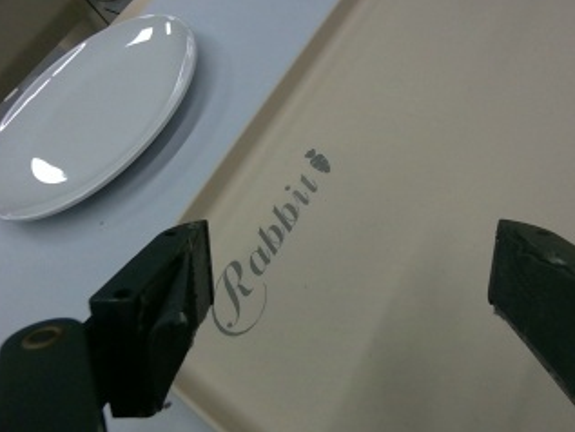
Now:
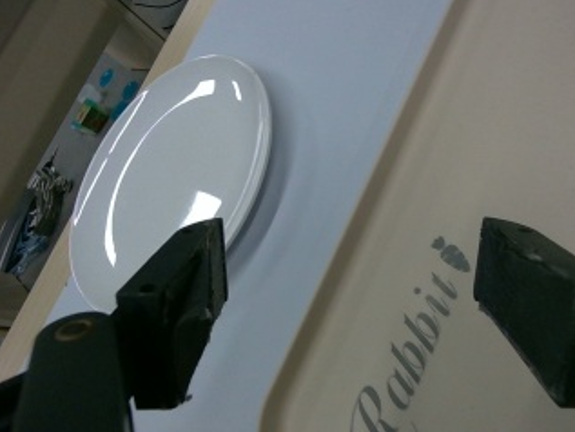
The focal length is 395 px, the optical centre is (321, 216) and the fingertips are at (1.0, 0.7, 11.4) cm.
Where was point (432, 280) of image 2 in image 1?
[300, 180]
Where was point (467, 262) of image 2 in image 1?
[328, 166]
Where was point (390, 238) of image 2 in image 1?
[274, 151]
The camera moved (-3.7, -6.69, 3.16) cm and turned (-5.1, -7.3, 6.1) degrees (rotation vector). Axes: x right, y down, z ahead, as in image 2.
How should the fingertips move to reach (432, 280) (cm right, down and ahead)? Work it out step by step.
In image 1: (300, 180)
Lens distortion: small
Corrected for the turn = (300, 180) rotated by (5.1, 7.3, -6.1) degrees = (345, 144)
Disparity in y = 144 - 280 = -136 px
Pixels from centre = 144 - 216 = -72 px
Depth = (focal length * move down - pixels from centre * move ahead) / disparity = (395 * (-6.69) - (-72) * 3.16) / (-136) = (-2642.55 - (-227.52)) / (-136) = -2415.03 / (-136) = 17.8 cm
Right of the camera = (x - centre x) * depth / focal length = (432 - 321) * 17.8 / 395 = 5.0 cm
Down from the camera = (y - centre y) * depth / focal length = (280 - 216) * 17.8 / 395 = 2.9 cm
Offset = (right, down, depth) - fingertips = (5.0, 2.9, 17.8) - (1.0, 0.7, 11.4) = (4.0, 2.2, 6.4) cm
Between the fingers? no
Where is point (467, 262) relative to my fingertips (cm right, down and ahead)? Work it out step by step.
In image 1: (328, 166)
Lens distortion: small
Corrected for the turn = (328, 166) rotated by (5.1, 7.3, -6.1) degrees = (372, 126)
Disparity in y = 126 - 262 = -136 px
Pixels from centre = 126 - 216 = -90 px
Depth = (focal length * move down - pixels from centre * move ahead) / disparity = (395 * (-6.69) - (-90) * 3.16) / (-136) = (-2642.55 - (-284.4)) / (-136) = -2358.15 / (-136) = 17.3 cm
Right of the camera = (x - centre x) * depth / focal length = (467 - 321) * 17.3 / 395 = 6.4 cm
Down from the camera = (y - centre y) * depth / focal length = (262 - 216) * 17.3 / 395 = 2.0 cm
Offset = (right, down, depth) - fingertips = (6.4, 2.0, 17.3) - (1.0, 0.7, 11.4) = (5.4, 1.3, 5.9) cm
Between the fingers? no
